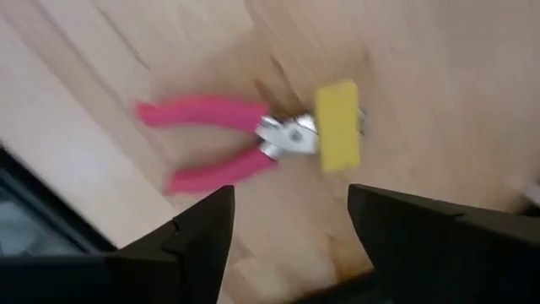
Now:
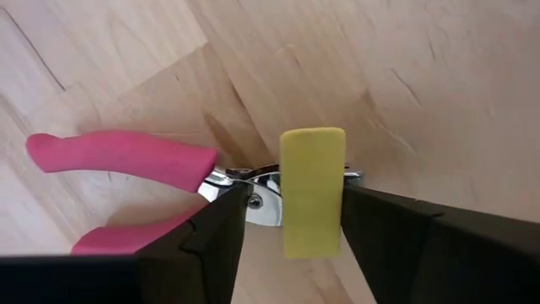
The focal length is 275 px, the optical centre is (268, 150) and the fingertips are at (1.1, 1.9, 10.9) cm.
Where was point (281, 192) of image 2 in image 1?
[316, 129]
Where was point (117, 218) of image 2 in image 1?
[187, 162]
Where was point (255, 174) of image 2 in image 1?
[295, 117]
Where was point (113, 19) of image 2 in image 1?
[186, 15]
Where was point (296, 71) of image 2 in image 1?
[318, 45]
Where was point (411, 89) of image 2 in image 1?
[395, 49]
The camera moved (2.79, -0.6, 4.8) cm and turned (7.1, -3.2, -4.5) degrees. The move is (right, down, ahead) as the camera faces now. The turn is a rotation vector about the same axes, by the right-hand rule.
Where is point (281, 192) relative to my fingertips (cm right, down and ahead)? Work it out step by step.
In image 1: (316, 129)
Lens distortion: small
Without the rotation = (316, 129) rotated by (-7.1, 3.2, 4.5) degrees = (332, 168)
Shift in x = 332 - 281 = 51 px
Pixels from centre = 332 - 268 = 64 px
Depth = (focal length * move right - pixels from centre * move ahead) / shift = (275 * 2.79 - 64 * 4.8) / 51 = (767.25 - 307.2) / 51 = 460.05 / 51 = 9.0 cm
Right of the camera = (x - centre x) * depth / focal length = (281 - 268) * 9.0 / 275 = 0.4 cm
Down from the camera = (y - centre y) * depth / focal length = (192 - 150) * 9.0 / 275 = 1.4 cm
From the fingertips = (right, down, depth) - fingertips = (0.4, 1.4, 9.0) - (1.1, 1.9, 10.9) = (-0.7, -0.5, -1.9) cm
Would closing now pinch that exact spot? maybe
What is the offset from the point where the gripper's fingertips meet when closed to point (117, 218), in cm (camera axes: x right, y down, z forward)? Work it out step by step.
In image 1: (187, 162)
Lens distortion: small
Without the rotation = (187, 162) rotated by (-7.1, 3.2, 4.5) degrees = (201, 190)
Shift in x = 201 - 117 = 84 px
Pixels from centre = 201 - 268 = -67 px
Depth = (focal length * move right - pixels from centre * move ahead) / shift = (275 * 2.79 - (-67) * 4.8) / 84 = (767.25 - (-321.6)) / 84 = 1088.85 / 84 = 13.0 cm
Right of the camera = (x - centre x) * depth / focal length = (117 - 268) * 13.0 / 275 = -7.1 cm
Down from the camera = (y - centre y) * depth / focal length = (218 - 150) * 13.0 / 275 = 3.2 cm
From the fingertips = (right, down, depth) - fingertips = (-7.1, 3.2, 13.0) - (1.1, 1.9, 10.9) = (-8.2, 1.3, 2.1) cm
Would closing now pinch that exact spot? no
